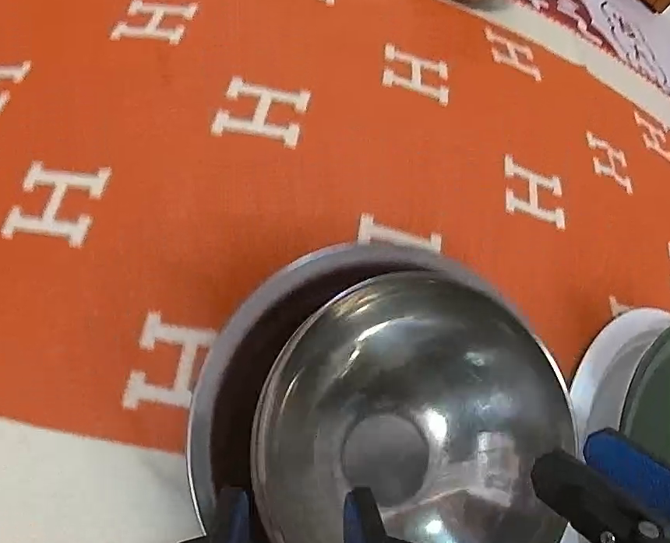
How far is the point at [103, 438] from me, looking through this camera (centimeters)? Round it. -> 17 centimetres
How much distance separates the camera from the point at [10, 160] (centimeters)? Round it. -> 21 centimetres
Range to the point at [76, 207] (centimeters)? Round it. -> 21 centimetres
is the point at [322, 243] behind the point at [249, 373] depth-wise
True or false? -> true
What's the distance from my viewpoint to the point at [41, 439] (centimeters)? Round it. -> 17 centimetres
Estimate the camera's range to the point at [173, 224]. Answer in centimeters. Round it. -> 22 centimetres
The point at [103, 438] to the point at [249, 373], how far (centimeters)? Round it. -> 8 centimetres
